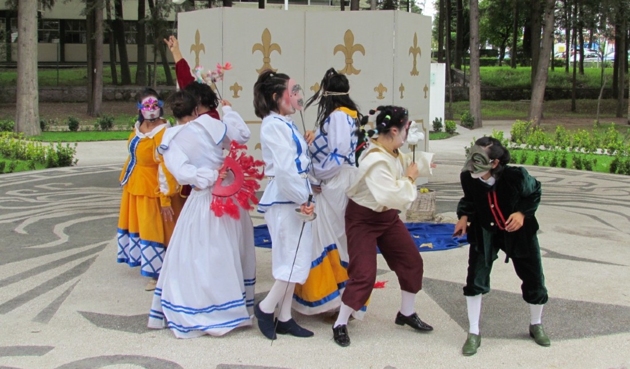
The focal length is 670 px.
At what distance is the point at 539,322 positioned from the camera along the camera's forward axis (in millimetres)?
4477

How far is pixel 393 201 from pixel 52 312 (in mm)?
2773

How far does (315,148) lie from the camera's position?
492 centimetres

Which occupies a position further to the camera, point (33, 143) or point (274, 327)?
point (33, 143)

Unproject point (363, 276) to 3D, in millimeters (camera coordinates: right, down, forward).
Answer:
(314, 595, 4363)

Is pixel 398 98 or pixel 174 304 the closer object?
pixel 174 304

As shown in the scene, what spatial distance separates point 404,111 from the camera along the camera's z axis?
4367mm

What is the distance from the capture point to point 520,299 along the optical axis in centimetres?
534

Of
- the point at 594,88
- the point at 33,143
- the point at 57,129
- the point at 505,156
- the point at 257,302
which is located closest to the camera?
the point at 505,156

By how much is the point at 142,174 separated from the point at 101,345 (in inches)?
66.5

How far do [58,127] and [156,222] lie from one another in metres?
20.3

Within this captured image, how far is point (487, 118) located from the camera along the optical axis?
1233 inches

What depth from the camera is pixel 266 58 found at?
10.0 meters

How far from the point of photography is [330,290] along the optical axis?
4730 millimetres

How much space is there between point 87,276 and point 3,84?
102 ft

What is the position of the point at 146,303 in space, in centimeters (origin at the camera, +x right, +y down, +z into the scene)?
(-133, 94, 530)

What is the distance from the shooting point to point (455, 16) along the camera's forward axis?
56.8m

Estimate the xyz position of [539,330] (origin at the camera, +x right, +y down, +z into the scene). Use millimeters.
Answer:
(1479, 960, 4430)

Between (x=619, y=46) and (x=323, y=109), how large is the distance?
31.5m

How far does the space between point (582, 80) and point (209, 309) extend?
41.5m

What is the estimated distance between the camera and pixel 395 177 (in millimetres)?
4281

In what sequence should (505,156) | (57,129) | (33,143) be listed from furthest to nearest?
(57,129) > (33,143) > (505,156)
